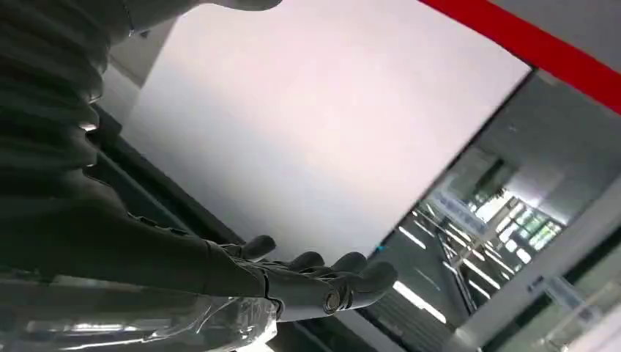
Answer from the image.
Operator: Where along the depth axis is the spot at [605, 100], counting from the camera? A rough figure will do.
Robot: 23 inches
